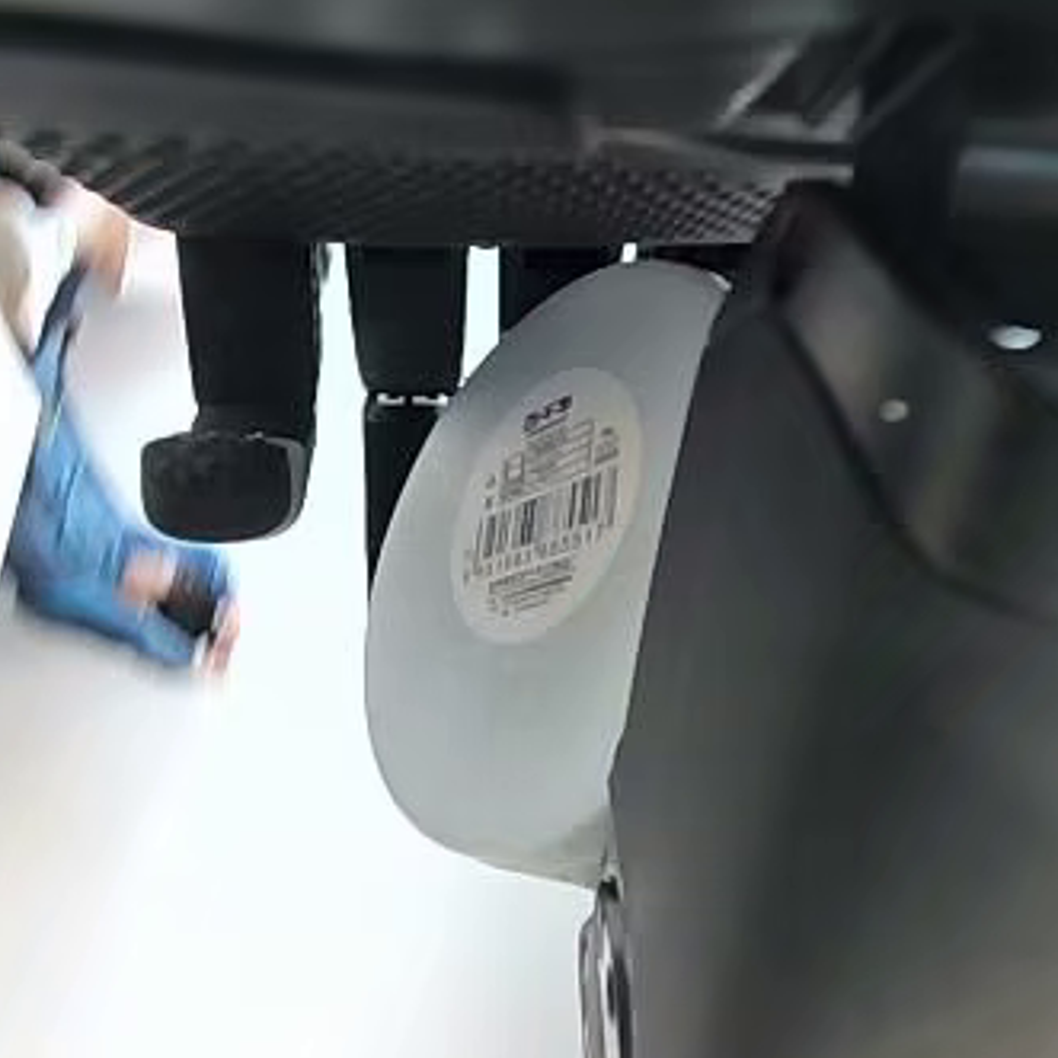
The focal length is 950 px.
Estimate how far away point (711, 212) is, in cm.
9.0
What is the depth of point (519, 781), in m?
0.085
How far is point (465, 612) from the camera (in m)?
0.098
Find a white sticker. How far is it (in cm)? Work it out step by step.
Position in the image: (548, 513)
Endpoints: (489, 636), (604, 376)
Apparent size = √((604 − 489)² + (636 − 376)²) = 284 px
Real size ≈ 2.8 cm
Depth = focal length × real size / apparent size = 950 × 2.8 / 284 = 9.4 cm
